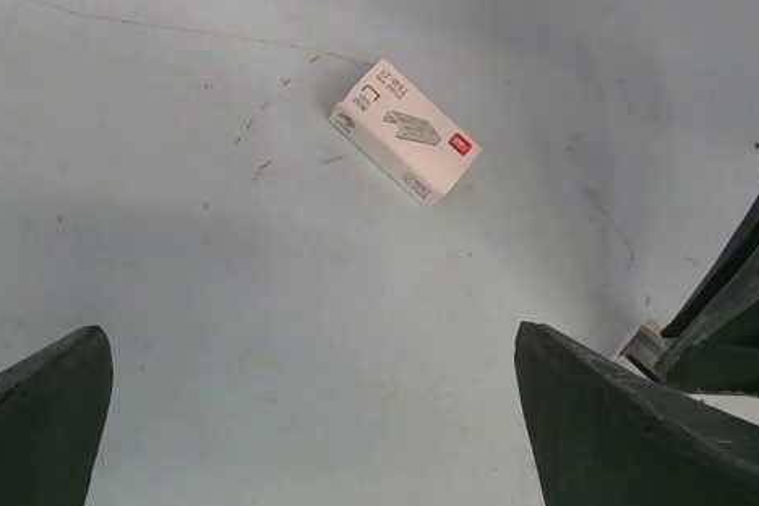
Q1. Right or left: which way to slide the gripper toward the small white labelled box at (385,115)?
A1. right

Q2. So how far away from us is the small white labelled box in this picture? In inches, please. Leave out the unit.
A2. 10.6

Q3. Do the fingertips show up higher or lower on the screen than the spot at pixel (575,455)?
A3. higher

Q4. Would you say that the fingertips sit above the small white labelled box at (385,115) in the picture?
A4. no

